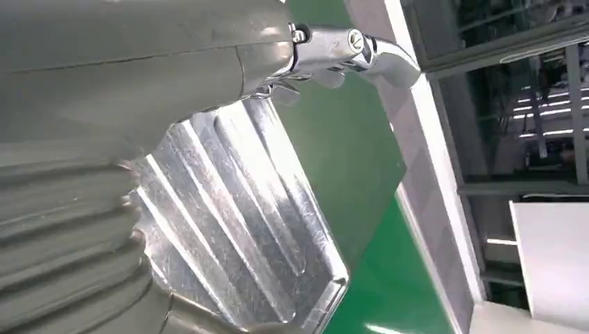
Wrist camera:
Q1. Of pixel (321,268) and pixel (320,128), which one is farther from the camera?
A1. pixel (320,128)

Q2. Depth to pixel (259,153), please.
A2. 30.6 centimetres

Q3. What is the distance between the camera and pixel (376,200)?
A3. 58.6 centimetres

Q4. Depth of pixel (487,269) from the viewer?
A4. 242.6 centimetres

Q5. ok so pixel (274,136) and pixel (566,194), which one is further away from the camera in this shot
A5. pixel (566,194)

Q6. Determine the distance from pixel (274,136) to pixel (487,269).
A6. 277.2 centimetres

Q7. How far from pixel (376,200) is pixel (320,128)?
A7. 20.8 centimetres

